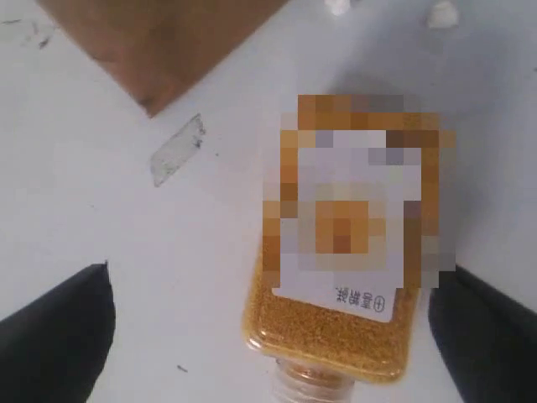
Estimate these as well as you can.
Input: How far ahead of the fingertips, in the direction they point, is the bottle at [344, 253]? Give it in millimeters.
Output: It's 69 millimeters.
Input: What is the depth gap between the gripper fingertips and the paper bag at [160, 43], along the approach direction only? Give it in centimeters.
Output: Estimated 15.0 centimeters.
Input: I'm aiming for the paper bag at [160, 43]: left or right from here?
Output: The answer is left.
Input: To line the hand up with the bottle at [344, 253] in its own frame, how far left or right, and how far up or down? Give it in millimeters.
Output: It's 35 millimeters to the right and 27 millimeters down in the gripper's frame.
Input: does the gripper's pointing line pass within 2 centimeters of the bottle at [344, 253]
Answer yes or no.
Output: no
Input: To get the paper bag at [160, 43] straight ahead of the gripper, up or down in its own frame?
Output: You'd move up.
